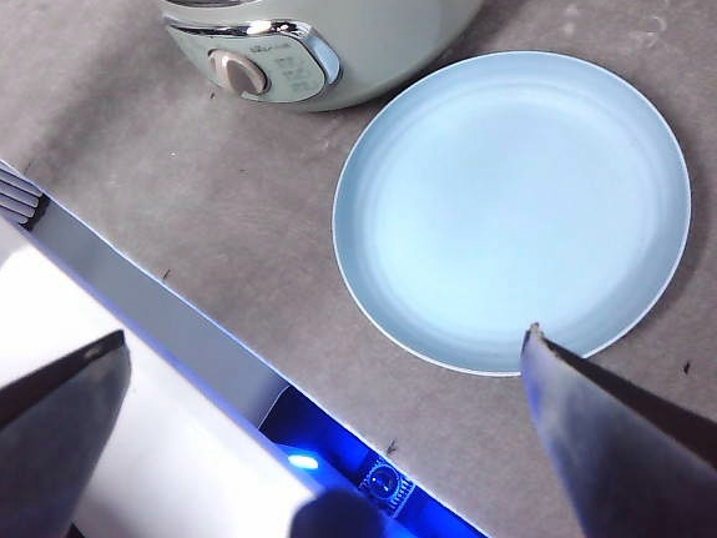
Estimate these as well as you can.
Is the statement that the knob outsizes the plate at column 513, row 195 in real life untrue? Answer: Yes
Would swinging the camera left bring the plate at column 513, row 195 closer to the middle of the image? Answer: No
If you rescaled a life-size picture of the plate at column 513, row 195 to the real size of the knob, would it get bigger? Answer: No
